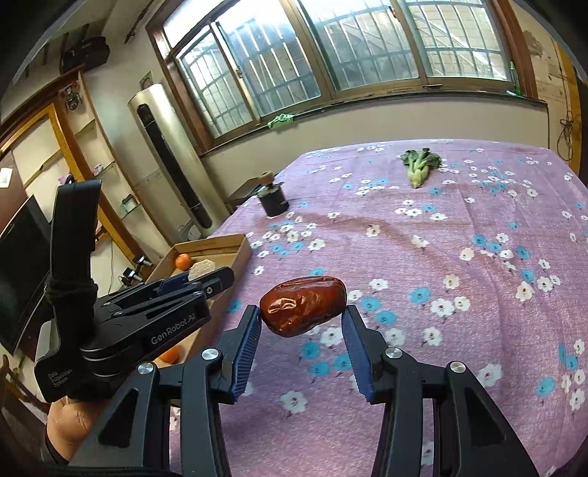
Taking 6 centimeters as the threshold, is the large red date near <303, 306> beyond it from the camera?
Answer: Yep
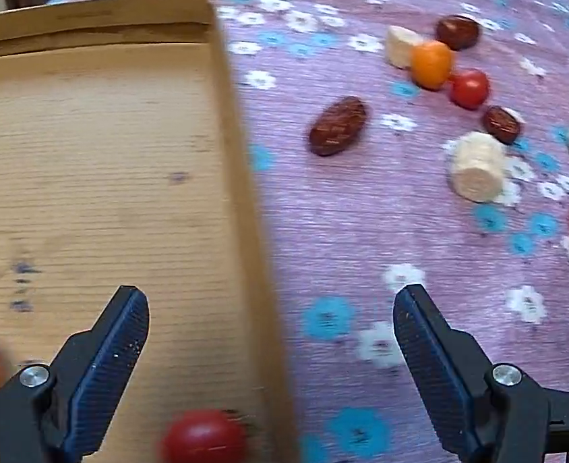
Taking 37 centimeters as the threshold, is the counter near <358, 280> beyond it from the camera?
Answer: Nope
